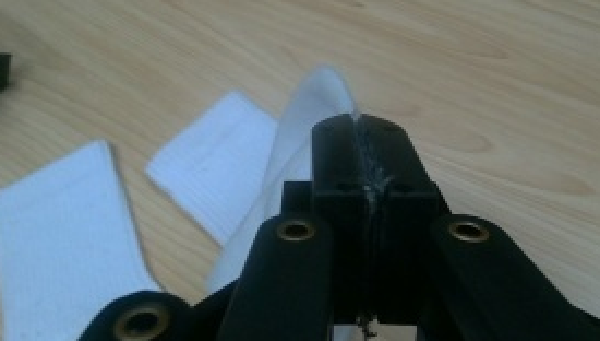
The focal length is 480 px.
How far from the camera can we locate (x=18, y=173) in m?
0.28

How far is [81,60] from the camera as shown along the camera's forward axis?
0.32m

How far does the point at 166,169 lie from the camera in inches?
10.51

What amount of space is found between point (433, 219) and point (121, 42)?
1.001 feet

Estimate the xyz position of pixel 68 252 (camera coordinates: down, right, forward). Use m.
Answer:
(0.041, -0.118, 0.247)

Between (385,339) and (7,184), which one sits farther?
(7,184)

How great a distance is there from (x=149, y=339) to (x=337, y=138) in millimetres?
58

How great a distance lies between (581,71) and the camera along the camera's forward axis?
0.861 ft

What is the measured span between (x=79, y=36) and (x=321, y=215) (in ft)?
1.05

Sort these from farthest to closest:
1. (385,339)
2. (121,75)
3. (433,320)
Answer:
(121,75), (385,339), (433,320)

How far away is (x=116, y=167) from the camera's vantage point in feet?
0.90

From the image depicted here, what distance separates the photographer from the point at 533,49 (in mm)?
275

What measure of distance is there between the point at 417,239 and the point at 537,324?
26 millimetres

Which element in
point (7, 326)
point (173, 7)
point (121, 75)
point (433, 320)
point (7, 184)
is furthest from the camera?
point (173, 7)

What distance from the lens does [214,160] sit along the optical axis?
26.5cm

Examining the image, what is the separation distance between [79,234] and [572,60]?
290 mm

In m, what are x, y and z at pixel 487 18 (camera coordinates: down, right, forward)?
(-0.096, 0.119, 0.293)

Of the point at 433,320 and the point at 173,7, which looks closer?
the point at 433,320

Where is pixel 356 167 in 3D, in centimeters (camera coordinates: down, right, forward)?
(-0.1, 1.1, 8.8)

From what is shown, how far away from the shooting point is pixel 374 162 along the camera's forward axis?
90 millimetres

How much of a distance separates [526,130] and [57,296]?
252mm

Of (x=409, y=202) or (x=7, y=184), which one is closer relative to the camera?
(x=409, y=202)

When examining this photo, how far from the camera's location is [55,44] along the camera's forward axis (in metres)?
0.34
